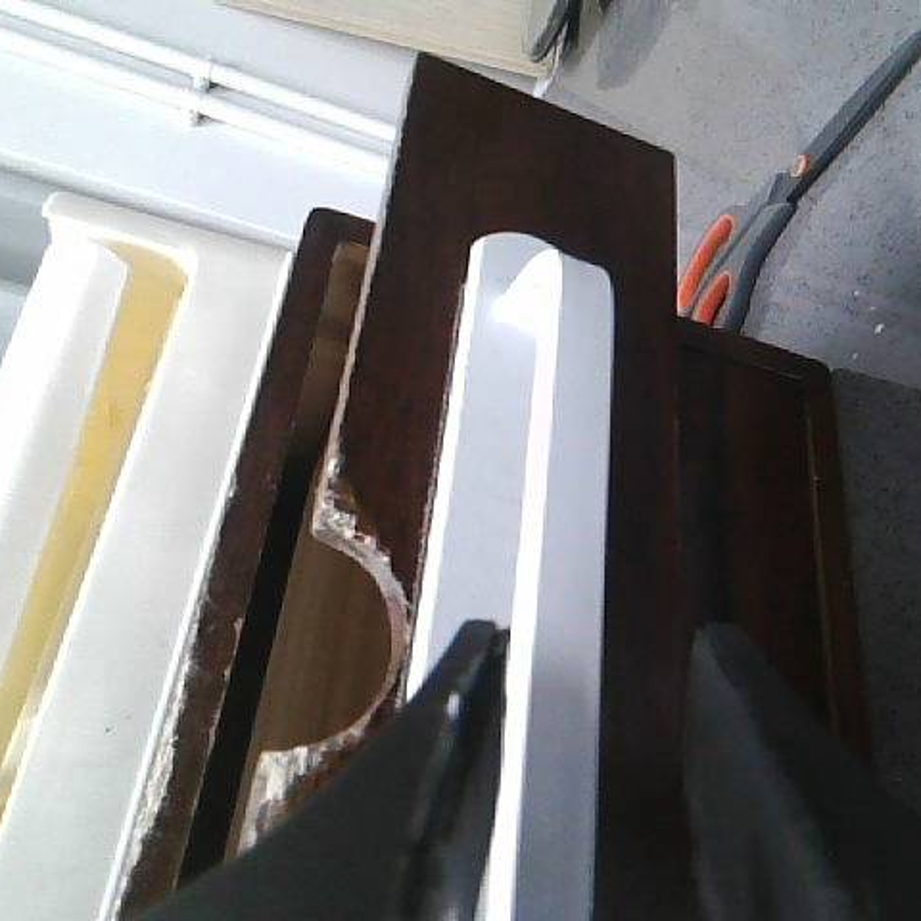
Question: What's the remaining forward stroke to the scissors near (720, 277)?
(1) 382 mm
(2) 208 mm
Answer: 1

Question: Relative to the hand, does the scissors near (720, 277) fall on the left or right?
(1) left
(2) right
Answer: 2

